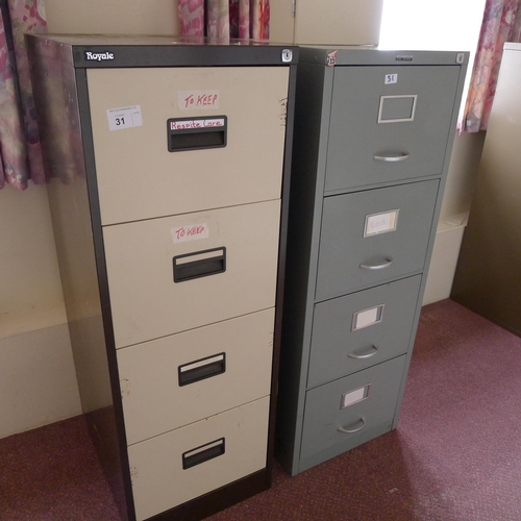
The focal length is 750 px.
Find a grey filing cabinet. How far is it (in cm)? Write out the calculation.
Pixel: (361, 238)
Edges: (323, 460), (389, 53)
Apparent size = √((389 − 323)² + (460 − 53)²) = 412 px
Physical size ≈ 118.2 cm
Distance = focal length × physical size ÷ apparent size = 750 × 118.2 ÷ 412 = 215.2 cm
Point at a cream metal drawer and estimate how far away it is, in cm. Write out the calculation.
Pixel: (199, 144)
Edges: (95, 152), (284, 123)
Apparent size = √((284 − 95)² + (152 − 123)²) = 191 px
Physical size ≈ 44.9 cm
Distance = focal length × physical size ÷ apparent size = 750 × 44.9 ÷ 191 = 176.3 cm
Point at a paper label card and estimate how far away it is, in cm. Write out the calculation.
Pixel: (124, 118)
Edges: (107, 119), (141, 115)
Apparent size = √((141 − 107)² + (119 − 115)²) = 34 px
Physical size ≈ 7.4 cm
Distance = focal length × physical size ÷ apparent size = 750 × 7.4 ÷ 34 = 163.2 cm
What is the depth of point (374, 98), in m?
1.953
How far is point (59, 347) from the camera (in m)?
2.509
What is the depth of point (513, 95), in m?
3.011
